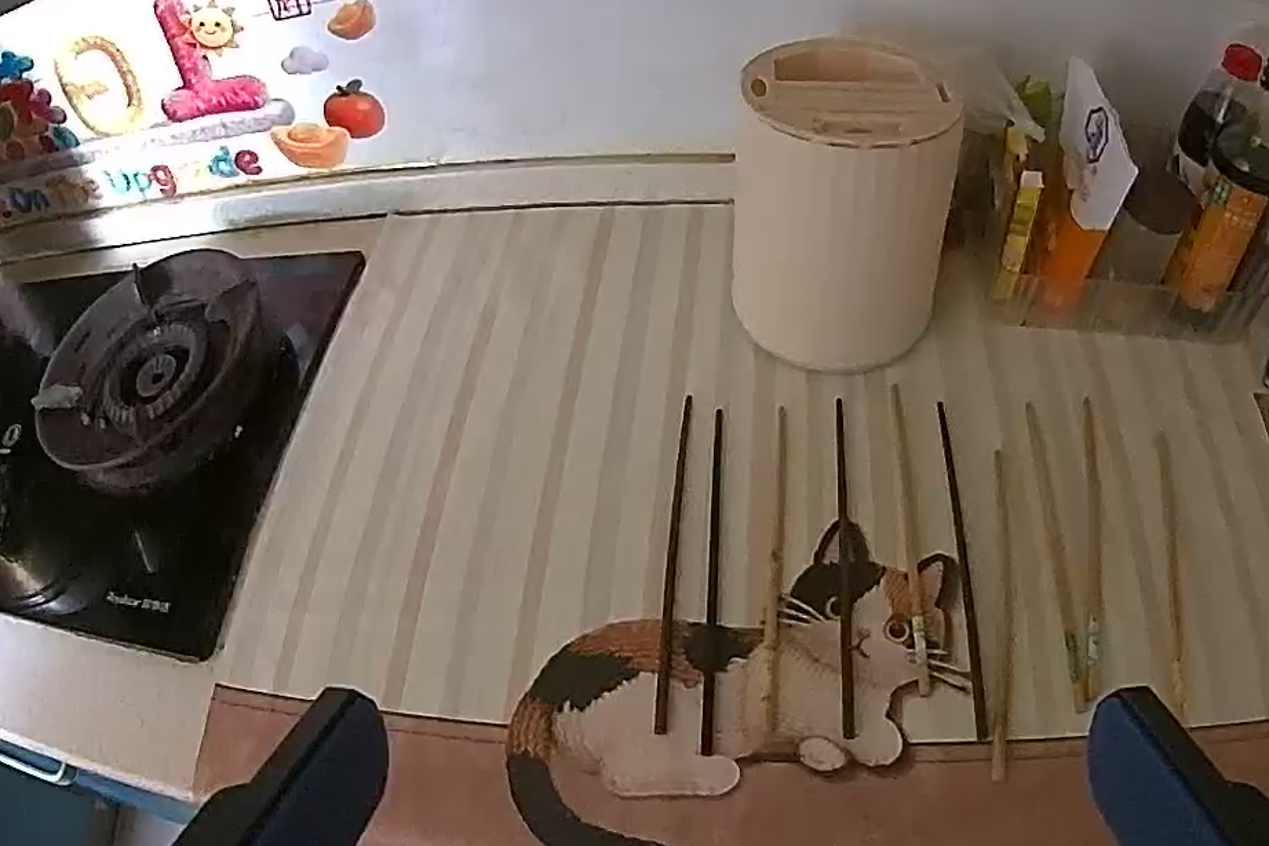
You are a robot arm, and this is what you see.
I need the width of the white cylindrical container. 12.7 cm
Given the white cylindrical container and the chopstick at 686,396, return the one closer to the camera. The white cylindrical container
